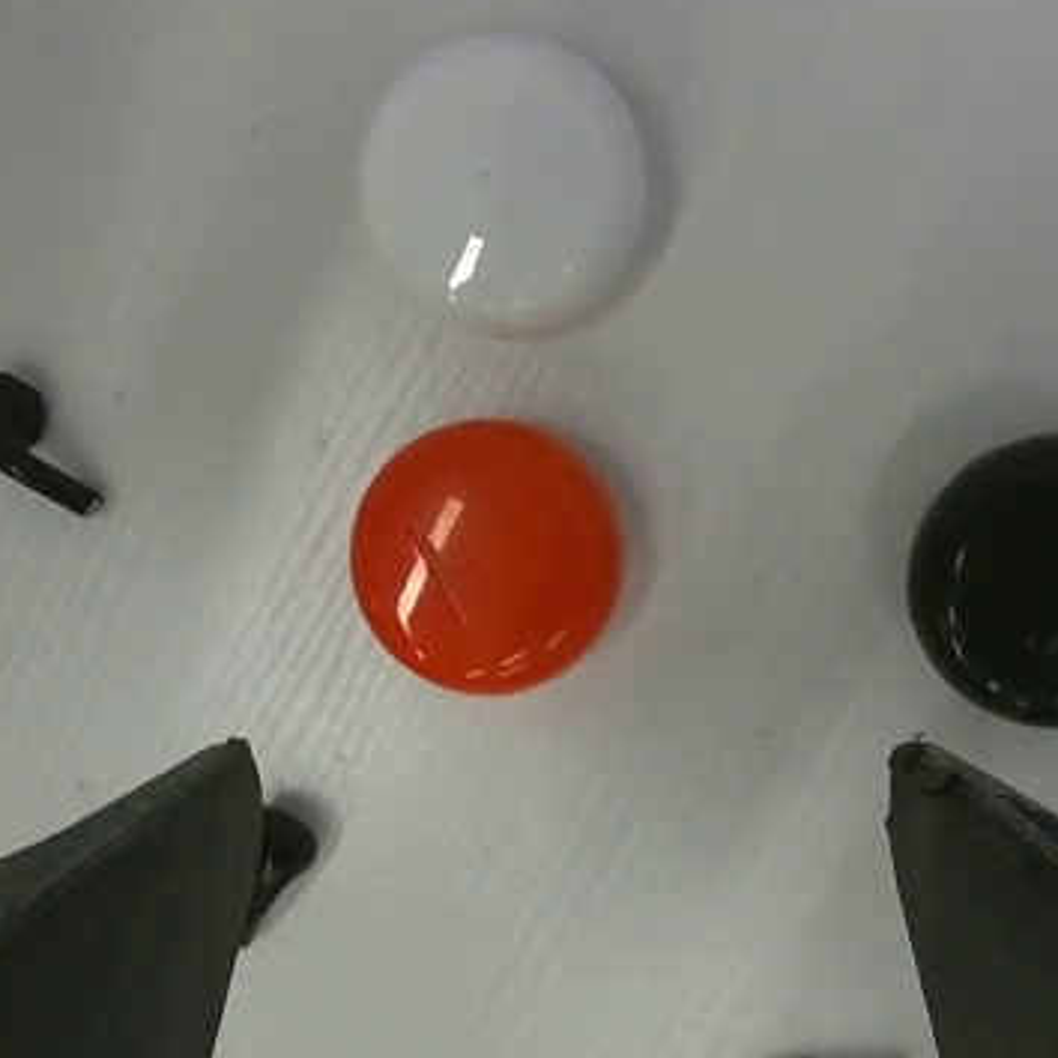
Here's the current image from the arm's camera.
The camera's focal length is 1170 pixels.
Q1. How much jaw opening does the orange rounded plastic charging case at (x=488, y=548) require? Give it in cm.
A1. 5

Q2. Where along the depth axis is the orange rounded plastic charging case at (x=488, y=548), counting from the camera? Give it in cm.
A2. 20

